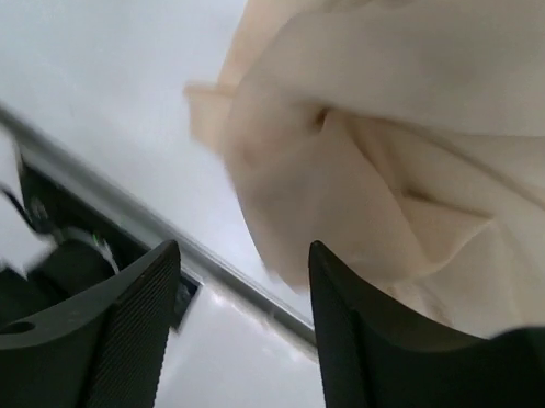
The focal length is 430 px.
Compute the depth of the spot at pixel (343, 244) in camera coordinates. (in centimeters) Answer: About 20.6 centimeters from the camera.
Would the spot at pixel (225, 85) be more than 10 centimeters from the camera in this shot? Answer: Yep.
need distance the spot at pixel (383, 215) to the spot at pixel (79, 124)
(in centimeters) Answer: It's about 23.4 centimeters.
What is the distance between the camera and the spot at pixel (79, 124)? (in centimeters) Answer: Looks like 31.0 centimeters.
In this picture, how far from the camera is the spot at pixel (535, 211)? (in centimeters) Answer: That's 17.8 centimeters.
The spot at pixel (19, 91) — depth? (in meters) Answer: Somewhere near 0.324 meters.
